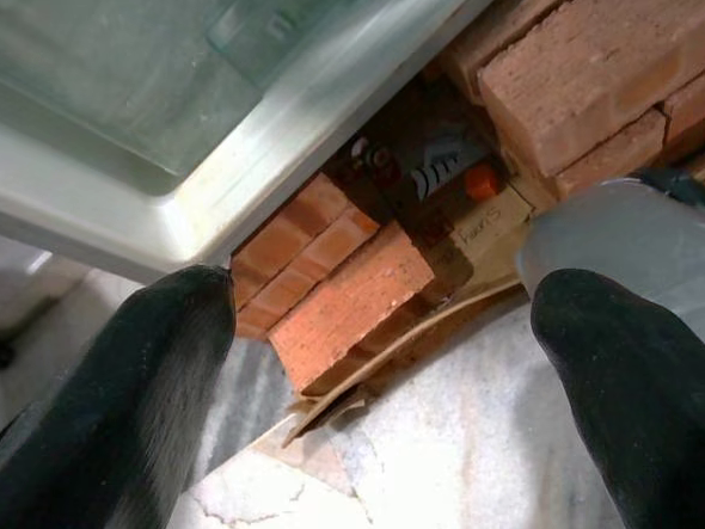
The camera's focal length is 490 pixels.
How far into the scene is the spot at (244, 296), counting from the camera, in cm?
52 cm
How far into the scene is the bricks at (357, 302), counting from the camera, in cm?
53 cm
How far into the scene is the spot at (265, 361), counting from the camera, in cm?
65 cm
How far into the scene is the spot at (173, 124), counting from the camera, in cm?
42 cm
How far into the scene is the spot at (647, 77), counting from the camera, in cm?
35 cm
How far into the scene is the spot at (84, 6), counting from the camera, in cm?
33 cm
